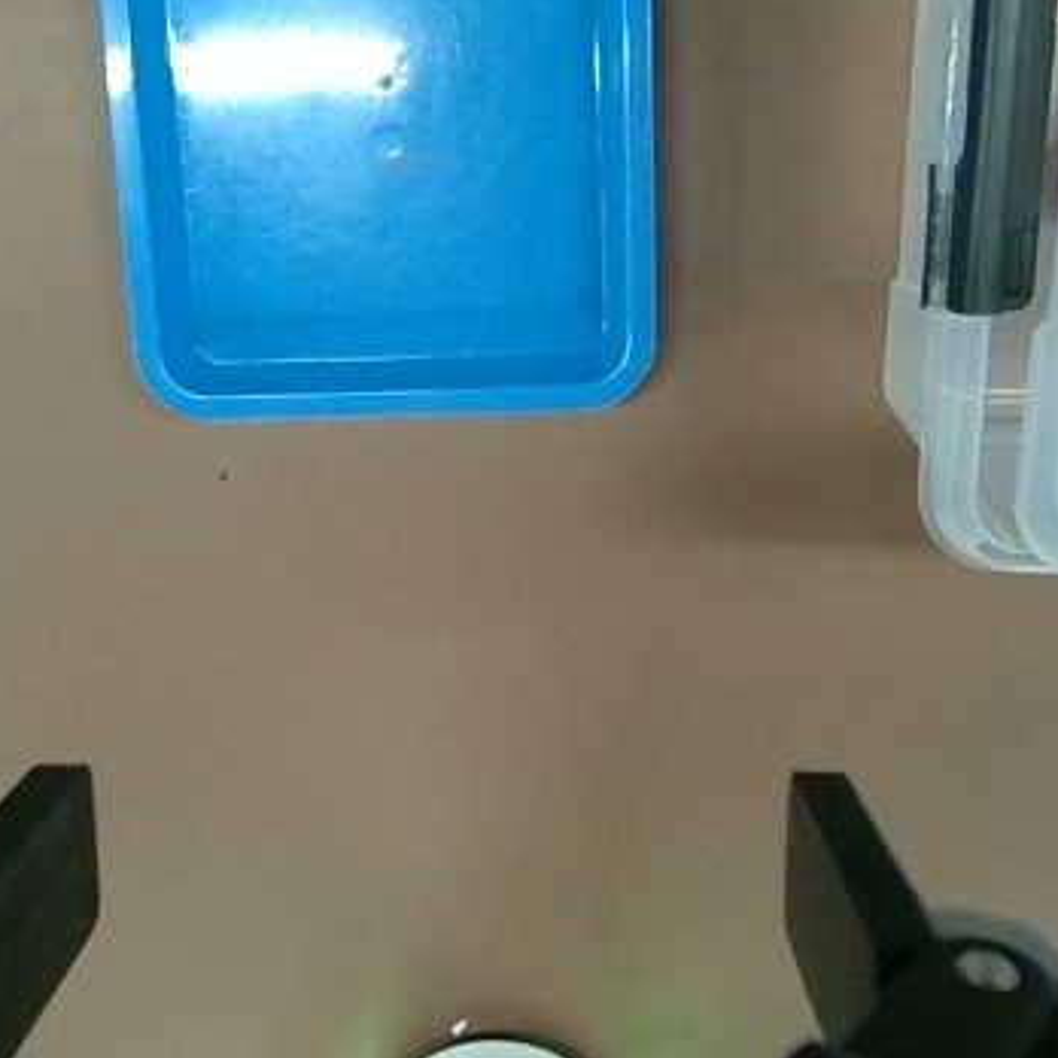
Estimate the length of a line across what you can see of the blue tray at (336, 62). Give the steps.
Actual span: about 26.2 cm
Endpoints: (107, 74), (647, 48)
Span in the image = sqrt((647 - 107)^2 + (74 - 48)^2) = 541 px
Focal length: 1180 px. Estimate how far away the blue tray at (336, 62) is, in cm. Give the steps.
Distance from the camera = focal length * actual span / span in the image = 1180 * 26.2 / 541 = 57.1 cm
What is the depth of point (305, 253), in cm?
61.2
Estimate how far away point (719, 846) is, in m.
0.676
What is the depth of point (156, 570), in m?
0.651
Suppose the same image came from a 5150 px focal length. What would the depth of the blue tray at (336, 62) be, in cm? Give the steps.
Distance from the camera = focal length * actual span / span in the image = 5150 * 26.2 / 541 = 249.4 cm
